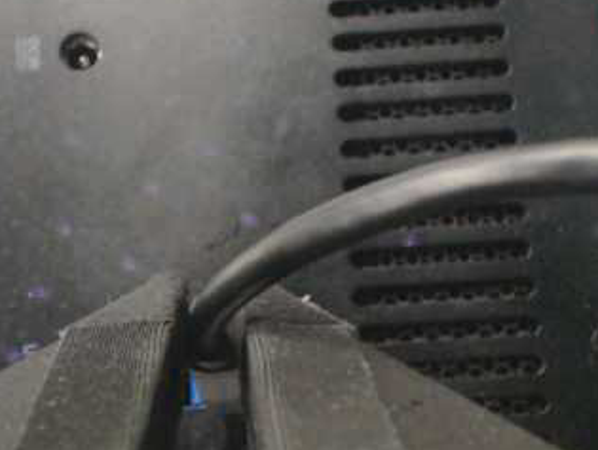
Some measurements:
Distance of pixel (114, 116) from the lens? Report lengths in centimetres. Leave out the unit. 21
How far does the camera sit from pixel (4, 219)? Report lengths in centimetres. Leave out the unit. 20
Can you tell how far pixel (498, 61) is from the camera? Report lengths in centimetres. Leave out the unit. 21
